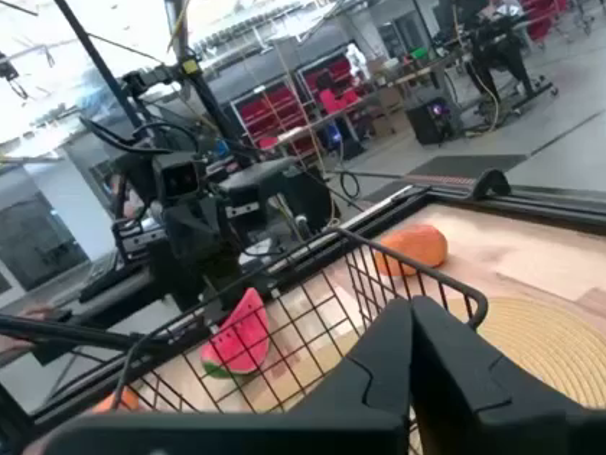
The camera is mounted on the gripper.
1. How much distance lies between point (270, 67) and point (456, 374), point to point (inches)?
173.9
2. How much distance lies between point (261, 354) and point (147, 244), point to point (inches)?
8.4
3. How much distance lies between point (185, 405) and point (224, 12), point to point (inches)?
164.6
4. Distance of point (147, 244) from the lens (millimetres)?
612
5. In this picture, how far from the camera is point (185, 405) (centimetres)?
51.2
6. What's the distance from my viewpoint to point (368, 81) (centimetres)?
430.0
